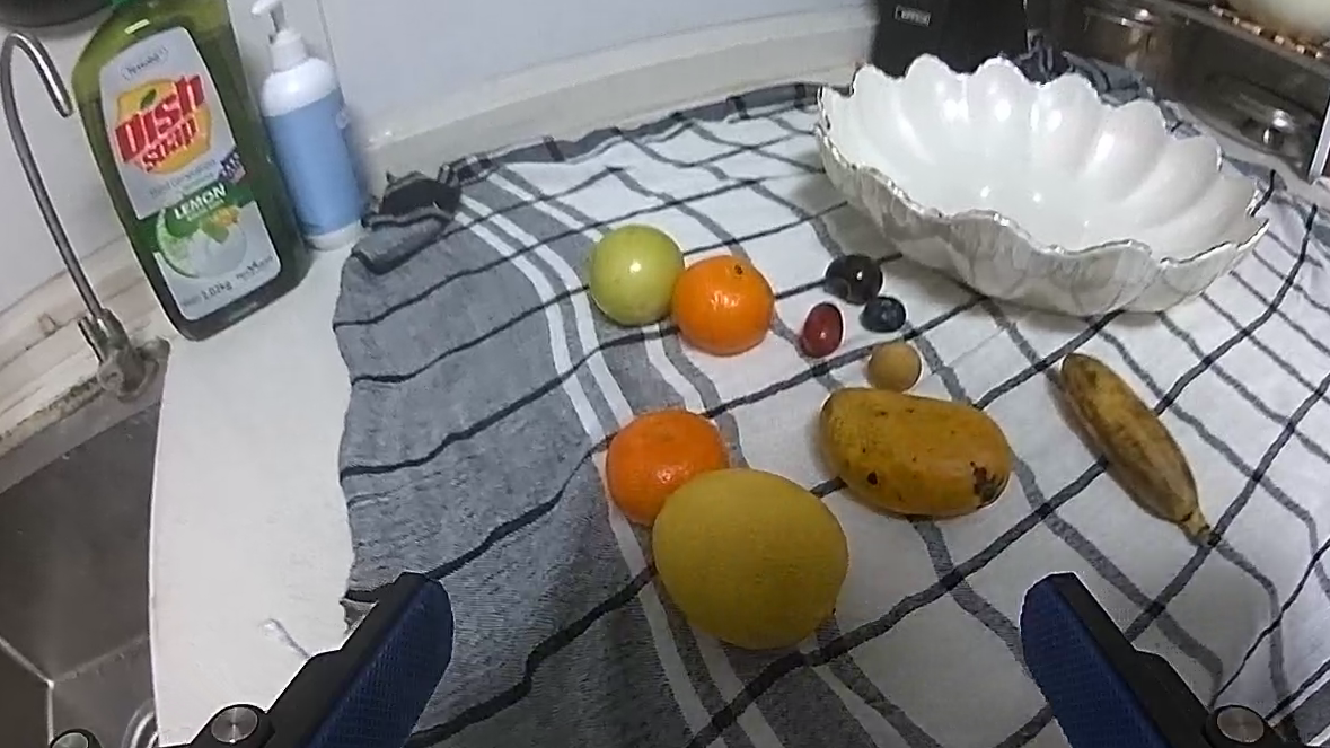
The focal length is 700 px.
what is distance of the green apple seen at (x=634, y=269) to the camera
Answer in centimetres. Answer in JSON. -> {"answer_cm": 32.3}
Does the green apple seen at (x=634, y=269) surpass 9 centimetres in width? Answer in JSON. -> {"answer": false}
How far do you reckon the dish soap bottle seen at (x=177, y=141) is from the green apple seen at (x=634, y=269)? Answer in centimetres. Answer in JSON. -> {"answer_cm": 29.0}
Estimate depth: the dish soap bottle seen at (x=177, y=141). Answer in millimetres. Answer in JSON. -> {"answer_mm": 287}
